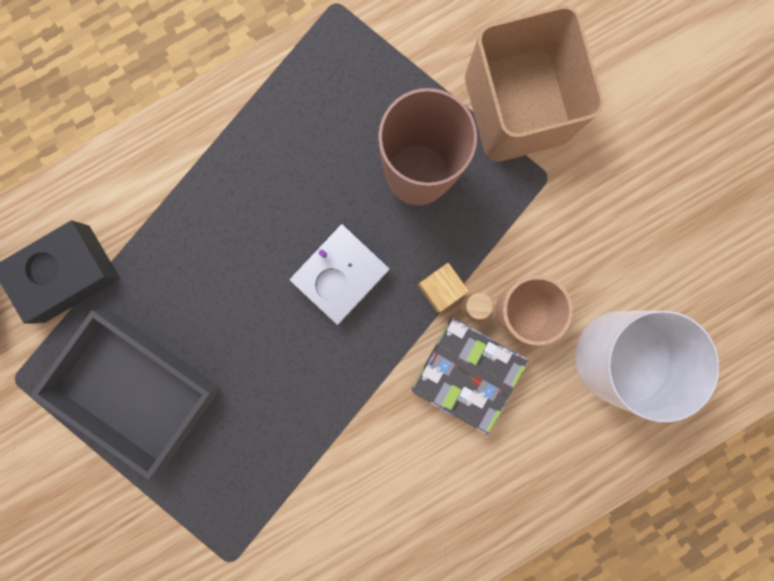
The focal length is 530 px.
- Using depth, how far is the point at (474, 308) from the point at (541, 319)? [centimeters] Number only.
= 9.1
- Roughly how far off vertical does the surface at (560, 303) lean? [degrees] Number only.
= 3
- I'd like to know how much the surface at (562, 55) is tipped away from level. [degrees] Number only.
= 90
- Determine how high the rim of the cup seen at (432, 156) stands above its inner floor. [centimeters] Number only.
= 13.0
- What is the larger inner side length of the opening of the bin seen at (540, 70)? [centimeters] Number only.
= 11.0
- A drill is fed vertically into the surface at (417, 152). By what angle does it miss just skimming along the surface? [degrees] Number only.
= 89
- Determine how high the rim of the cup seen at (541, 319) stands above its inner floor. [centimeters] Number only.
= 5.4
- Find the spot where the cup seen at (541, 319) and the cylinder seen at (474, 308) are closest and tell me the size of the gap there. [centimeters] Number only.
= 0.7
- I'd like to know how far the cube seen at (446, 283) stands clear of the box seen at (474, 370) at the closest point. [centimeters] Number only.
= 1.4
